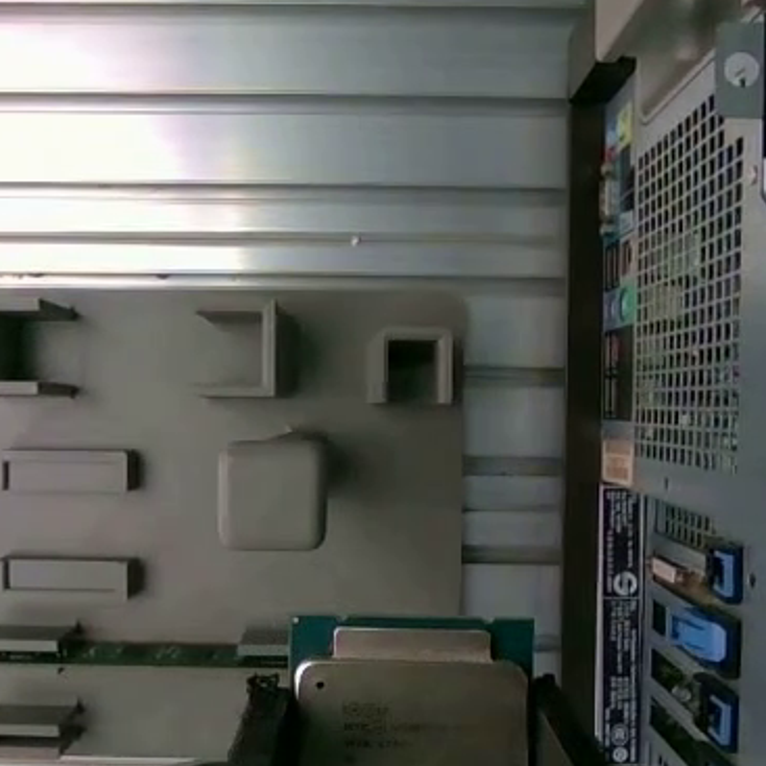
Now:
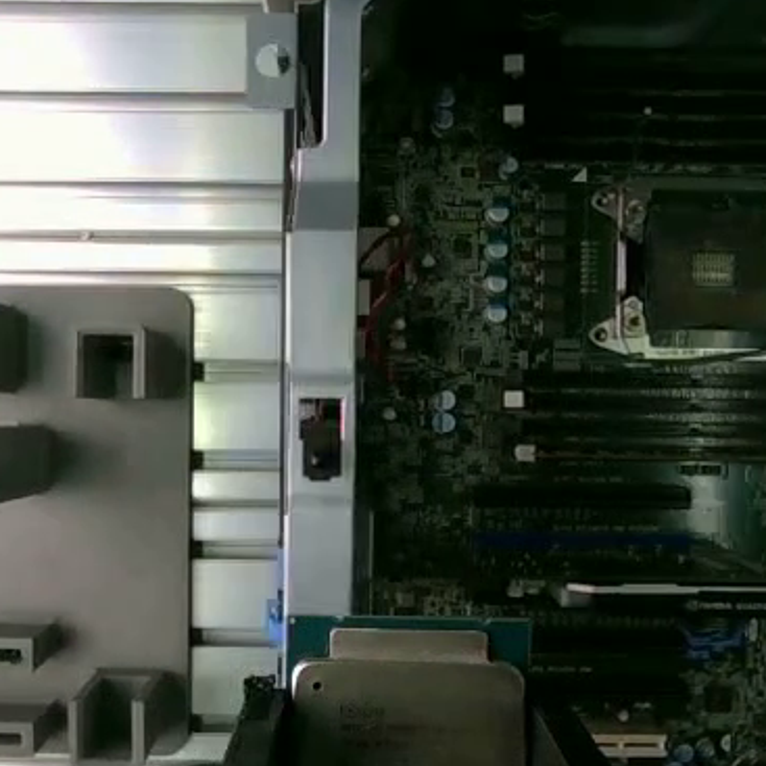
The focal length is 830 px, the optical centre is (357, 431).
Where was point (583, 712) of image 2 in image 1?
out of view
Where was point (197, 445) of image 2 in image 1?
[467, 450]
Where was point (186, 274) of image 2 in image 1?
[458, 278]
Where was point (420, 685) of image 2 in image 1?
moved
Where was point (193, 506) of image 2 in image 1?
[464, 511]
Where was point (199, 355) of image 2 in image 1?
[469, 360]
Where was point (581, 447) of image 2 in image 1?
out of view
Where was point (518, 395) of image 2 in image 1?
out of view
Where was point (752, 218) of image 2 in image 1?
out of view
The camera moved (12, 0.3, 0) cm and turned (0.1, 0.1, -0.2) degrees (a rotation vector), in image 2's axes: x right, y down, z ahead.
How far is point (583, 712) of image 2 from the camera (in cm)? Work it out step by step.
Same point in image 1: out of view, so can't triangulate
Depth ≈ 34.8 cm
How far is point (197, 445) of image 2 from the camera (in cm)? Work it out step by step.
Same point in image 1: (467, 450)
Lens distortion: small
With the camera's turn undone = (467, 450) rotated by (-0.1, -0.1, 0.2) degrees = (465, 452)
Shift in x = 465 − 197 = 268 px
Pixels from centre = 465 − 357 = 108 px
Depth = (focal length × move right − pixels from centre × move ahead) / shift = (830 × 12 − 108 × 0) / 268 = (9960 − 0) / 268 = 9960 / 268 = 37.2 cm
